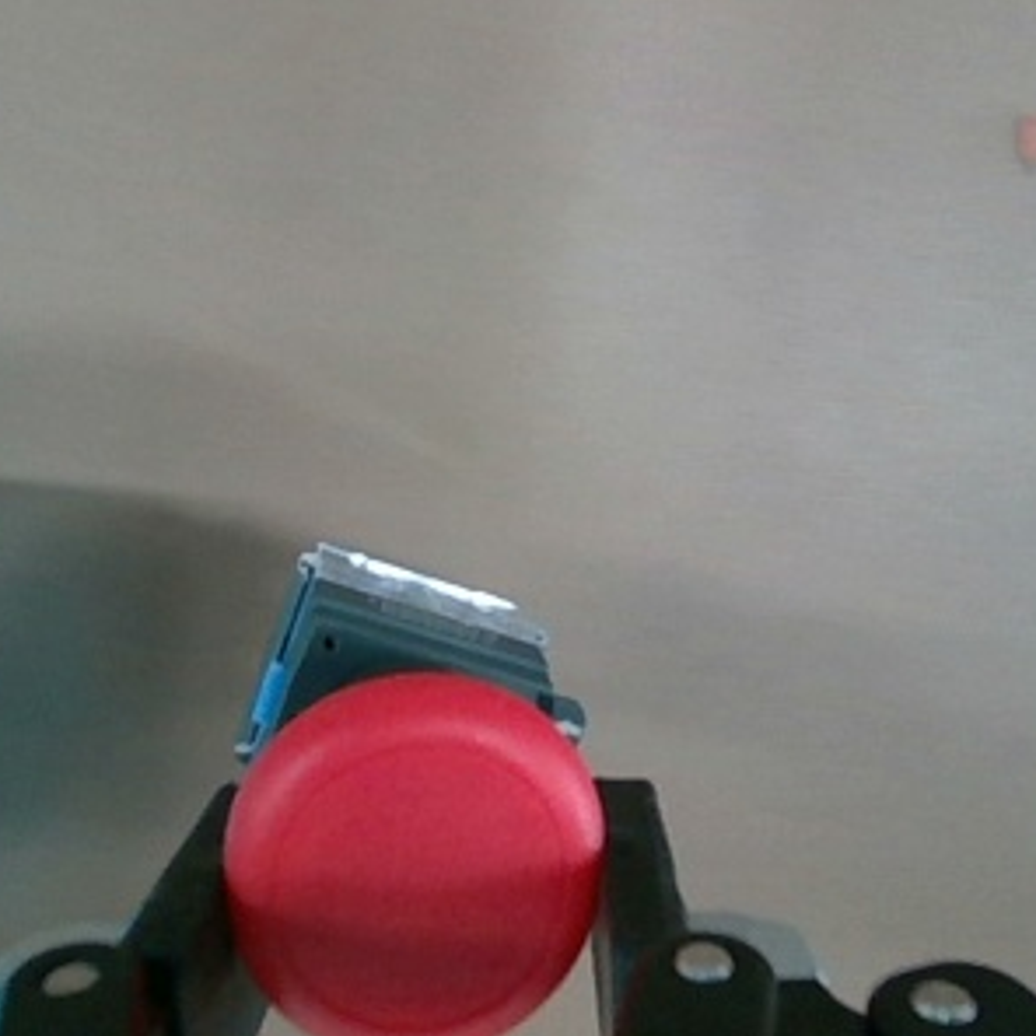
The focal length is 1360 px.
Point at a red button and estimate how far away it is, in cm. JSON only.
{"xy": [418, 824], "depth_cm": 13.1}
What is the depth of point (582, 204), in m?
0.270
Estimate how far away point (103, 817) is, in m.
0.263
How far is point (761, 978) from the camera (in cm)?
11.5
